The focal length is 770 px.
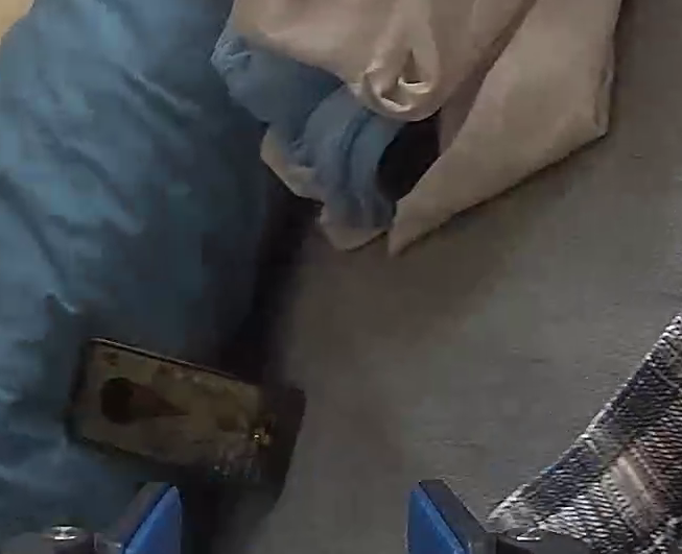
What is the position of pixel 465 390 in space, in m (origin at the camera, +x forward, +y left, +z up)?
(0.332, -0.054, -0.049)

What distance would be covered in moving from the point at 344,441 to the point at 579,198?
8.28 inches

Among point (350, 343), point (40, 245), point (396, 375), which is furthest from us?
point (40, 245)

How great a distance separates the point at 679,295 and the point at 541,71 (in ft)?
0.40

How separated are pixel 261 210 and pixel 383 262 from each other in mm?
139

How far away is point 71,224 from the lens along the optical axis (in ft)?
1.78

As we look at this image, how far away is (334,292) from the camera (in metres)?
0.52

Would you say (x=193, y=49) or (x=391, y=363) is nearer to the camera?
(x=391, y=363)

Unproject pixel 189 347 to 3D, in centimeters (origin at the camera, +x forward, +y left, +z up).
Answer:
(54.8, 10.8, -5.1)

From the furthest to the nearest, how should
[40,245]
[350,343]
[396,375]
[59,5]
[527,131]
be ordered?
[59,5]
[40,245]
[350,343]
[396,375]
[527,131]

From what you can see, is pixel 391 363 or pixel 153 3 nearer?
pixel 391 363

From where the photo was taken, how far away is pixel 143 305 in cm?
53.7

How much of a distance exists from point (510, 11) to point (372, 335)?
198 mm

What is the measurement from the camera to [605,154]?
0.29 m

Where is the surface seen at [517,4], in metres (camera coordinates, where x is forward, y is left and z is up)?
(0.320, -0.078, 0.119)

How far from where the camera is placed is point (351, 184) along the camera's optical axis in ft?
1.36

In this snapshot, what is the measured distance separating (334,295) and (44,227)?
0.738 ft

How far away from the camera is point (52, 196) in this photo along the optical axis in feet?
1.83

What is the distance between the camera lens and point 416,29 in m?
0.34

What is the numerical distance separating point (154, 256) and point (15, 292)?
11.3 cm

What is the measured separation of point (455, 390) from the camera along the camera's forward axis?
1.114ft

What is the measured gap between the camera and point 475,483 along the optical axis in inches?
11.88

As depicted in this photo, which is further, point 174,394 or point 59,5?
point 59,5
